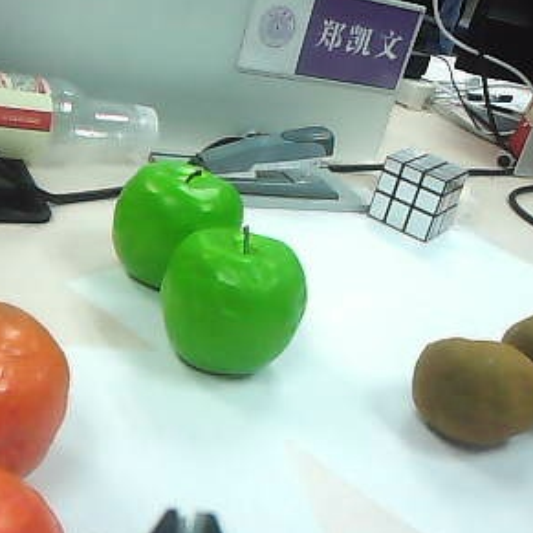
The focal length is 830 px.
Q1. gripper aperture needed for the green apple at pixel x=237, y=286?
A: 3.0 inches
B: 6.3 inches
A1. A

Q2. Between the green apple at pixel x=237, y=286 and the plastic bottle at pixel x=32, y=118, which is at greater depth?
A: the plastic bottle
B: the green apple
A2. A

